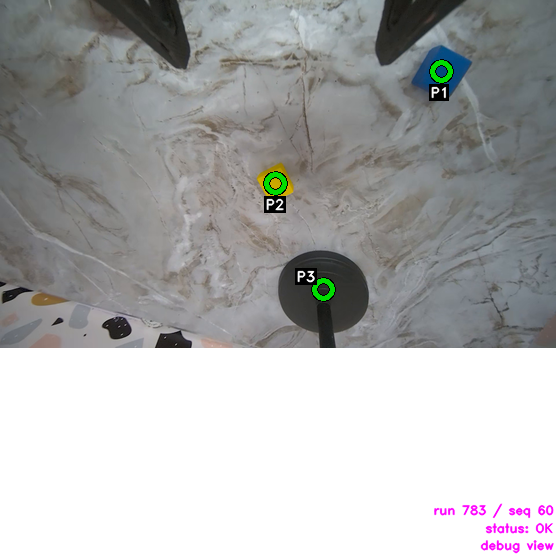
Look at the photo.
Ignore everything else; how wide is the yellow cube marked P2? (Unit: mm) About 32 mm across.
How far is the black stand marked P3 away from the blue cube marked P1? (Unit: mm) Estimated: 243 mm.
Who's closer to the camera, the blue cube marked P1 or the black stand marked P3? It looks like the blue cube is nearer.
